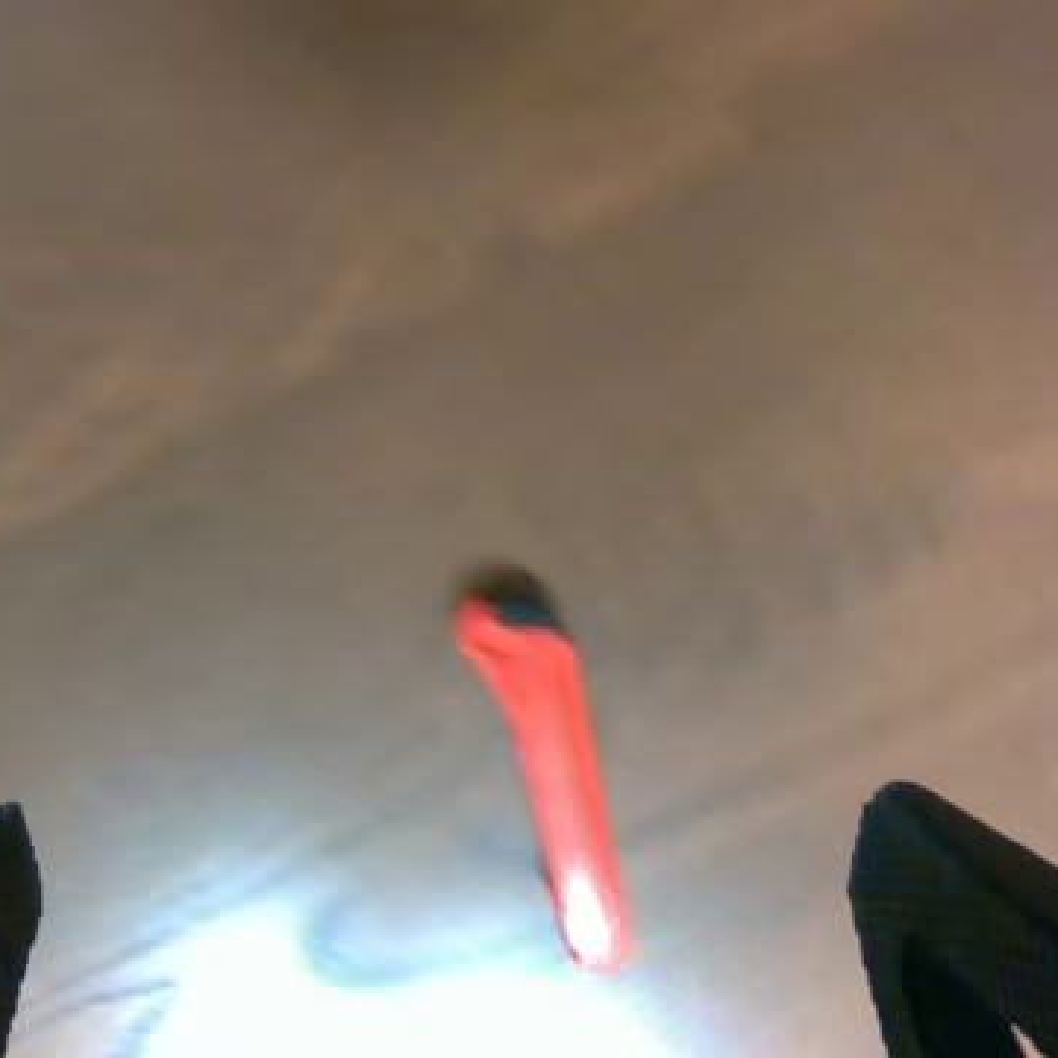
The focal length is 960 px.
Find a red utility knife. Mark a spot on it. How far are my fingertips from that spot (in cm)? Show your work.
Where the fingertips would meet: at (421, 874), depth ≈ 9.5 cm
Red utility knife: at (512, 642), depth ≈ 34.9 cm
Ahead = object depth - fingertip depth = 34.9 - 9.5 = 25.4 cm
Right of the fingertips ≈ 3.3 cm
Down from the fingertips ≈ 0.8 cm
Distance = sqrt(ahead^2 + right^2 + down^2) = sqrt(25.4^2 + 3.3^2 + 0.8^2) = 25.6 cm
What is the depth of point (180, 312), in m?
0.36
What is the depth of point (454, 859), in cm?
36.5
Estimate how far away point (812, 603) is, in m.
0.37
